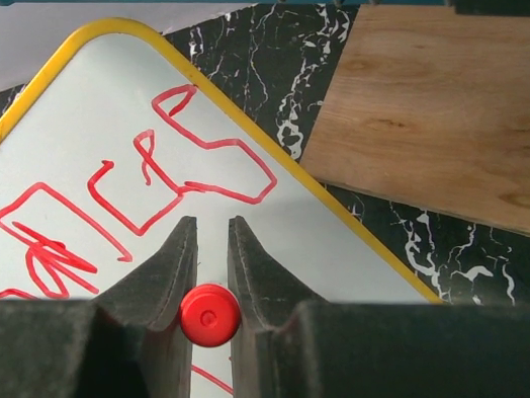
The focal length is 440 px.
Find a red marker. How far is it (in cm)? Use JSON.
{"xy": [210, 315], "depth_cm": 9.0}
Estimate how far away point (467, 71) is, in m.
0.334
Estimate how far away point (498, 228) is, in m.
0.297
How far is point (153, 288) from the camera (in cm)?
8.6
